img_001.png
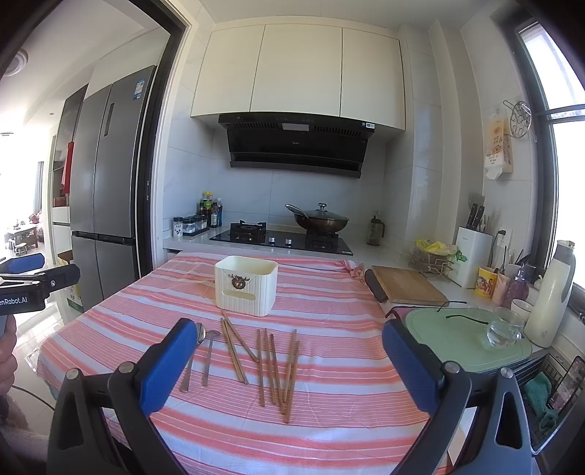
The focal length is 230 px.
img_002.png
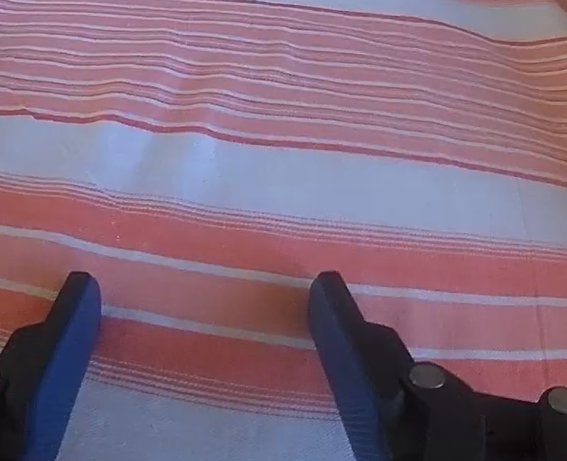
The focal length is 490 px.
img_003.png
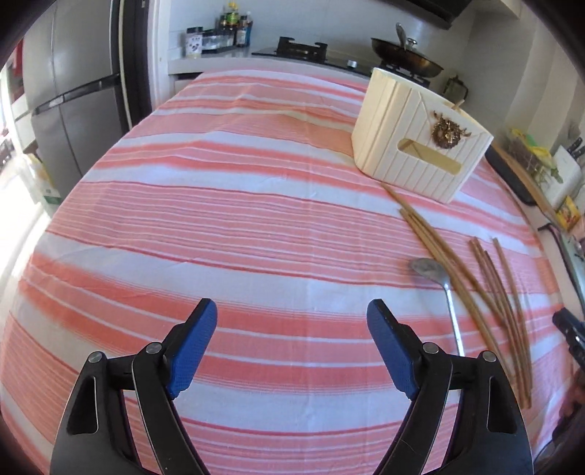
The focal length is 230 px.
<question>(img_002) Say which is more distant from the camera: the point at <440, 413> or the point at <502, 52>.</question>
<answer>The point at <502, 52>.</answer>
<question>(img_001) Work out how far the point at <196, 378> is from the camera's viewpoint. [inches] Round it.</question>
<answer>14 inches.</answer>
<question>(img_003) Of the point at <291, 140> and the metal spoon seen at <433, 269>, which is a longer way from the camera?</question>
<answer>The point at <291, 140>.</answer>
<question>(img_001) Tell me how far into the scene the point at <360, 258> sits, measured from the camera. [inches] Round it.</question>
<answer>42 inches.</answer>
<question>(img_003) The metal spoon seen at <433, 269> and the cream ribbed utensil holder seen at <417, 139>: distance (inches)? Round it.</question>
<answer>6 inches.</answer>
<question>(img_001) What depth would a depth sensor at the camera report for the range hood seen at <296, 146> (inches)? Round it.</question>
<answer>51 inches.</answer>
